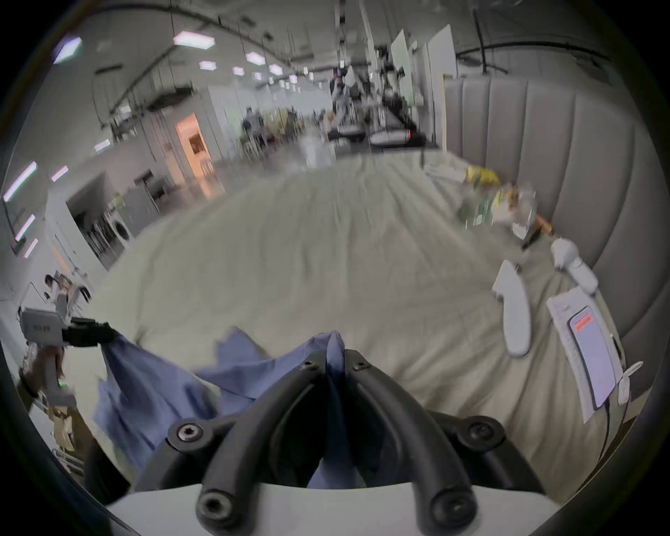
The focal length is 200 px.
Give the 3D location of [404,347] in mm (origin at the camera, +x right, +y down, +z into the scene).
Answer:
(81, 93, 212)

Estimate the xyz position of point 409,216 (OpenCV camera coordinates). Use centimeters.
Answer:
(15.5, -10.7, 38.5)

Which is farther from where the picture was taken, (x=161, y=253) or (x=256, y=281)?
(x=161, y=253)

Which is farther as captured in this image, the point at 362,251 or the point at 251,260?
the point at 251,260

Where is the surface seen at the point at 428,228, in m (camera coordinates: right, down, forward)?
(0.179, -0.076, 0.347)

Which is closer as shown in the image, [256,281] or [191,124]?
[256,281]

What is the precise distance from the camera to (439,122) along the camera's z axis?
2102mm

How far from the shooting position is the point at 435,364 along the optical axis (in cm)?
18.8

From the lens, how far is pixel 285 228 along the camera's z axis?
1.465 ft

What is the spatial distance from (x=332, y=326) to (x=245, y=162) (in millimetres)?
5779

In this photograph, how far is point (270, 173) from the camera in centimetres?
300.9

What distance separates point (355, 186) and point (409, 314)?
42.6cm

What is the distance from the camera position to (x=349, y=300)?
274mm

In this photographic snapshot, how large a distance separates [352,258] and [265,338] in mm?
188

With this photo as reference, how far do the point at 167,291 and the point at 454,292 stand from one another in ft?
1.959

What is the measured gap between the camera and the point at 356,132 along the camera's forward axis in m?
3.079

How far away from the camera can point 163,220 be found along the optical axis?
2.937 feet

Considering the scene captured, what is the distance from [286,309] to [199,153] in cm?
787.7

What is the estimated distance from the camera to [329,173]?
67.7cm

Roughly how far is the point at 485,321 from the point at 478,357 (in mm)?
53

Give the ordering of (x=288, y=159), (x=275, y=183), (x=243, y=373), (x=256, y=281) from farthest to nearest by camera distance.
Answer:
(x=288, y=159), (x=275, y=183), (x=256, y=281), (x=243, y=373)

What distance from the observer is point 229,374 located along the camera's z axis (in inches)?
7.80

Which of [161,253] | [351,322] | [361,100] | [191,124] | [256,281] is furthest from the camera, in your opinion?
[191,124]
